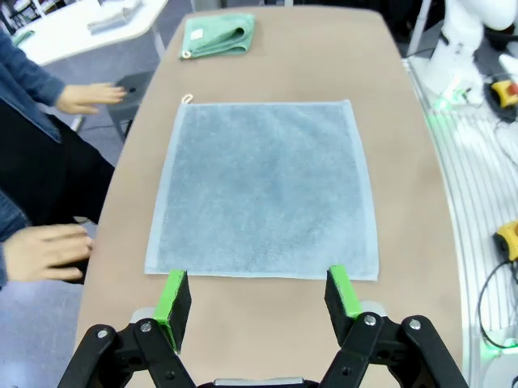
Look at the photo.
* **the blue towel at <265, 196> span across (centimeters):** 35.0
* **the green towel at <222, 34> distance from lens (centimeters):** 63.3
* **larger camera distance the blue towel at <265, 196> or the dark stool:** dark stool
